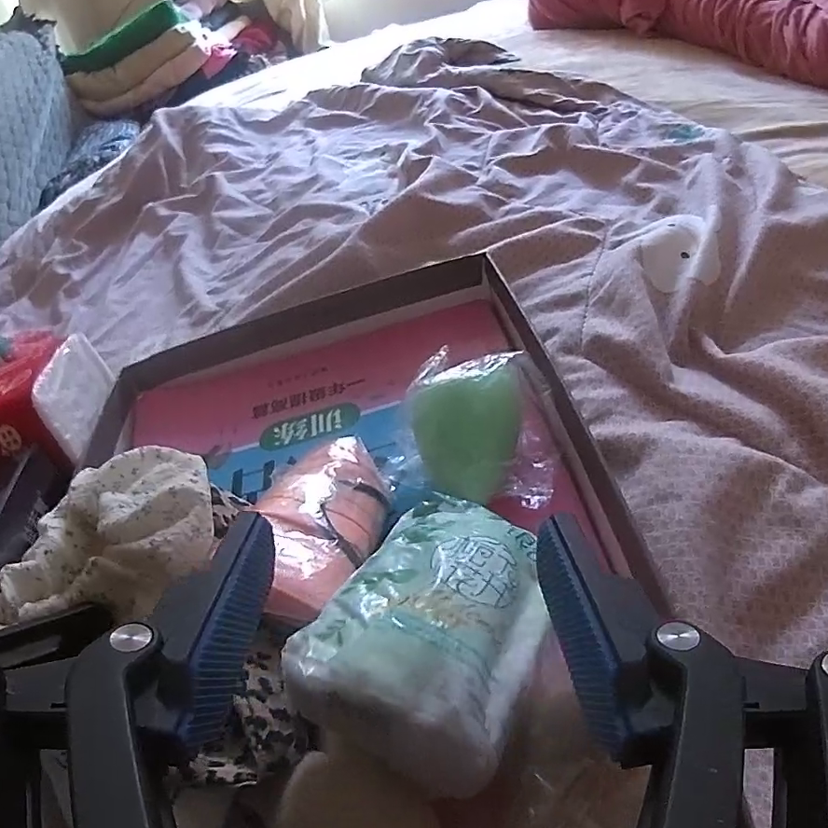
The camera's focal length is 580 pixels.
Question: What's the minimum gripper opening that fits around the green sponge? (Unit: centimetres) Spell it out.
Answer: four centimetres

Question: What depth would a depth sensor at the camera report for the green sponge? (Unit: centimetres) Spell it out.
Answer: twenty centimetres

